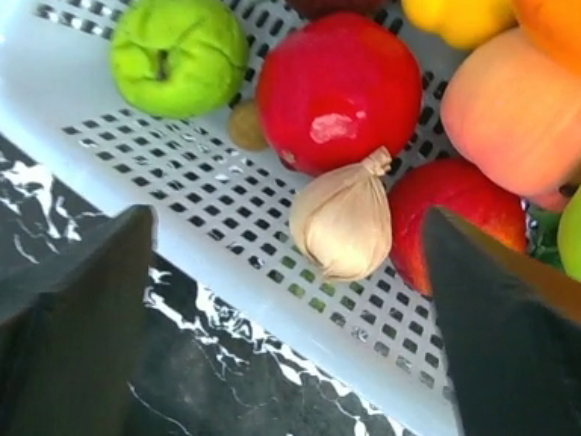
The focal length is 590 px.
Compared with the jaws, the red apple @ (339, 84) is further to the right in the image.
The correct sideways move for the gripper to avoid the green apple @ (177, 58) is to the right.
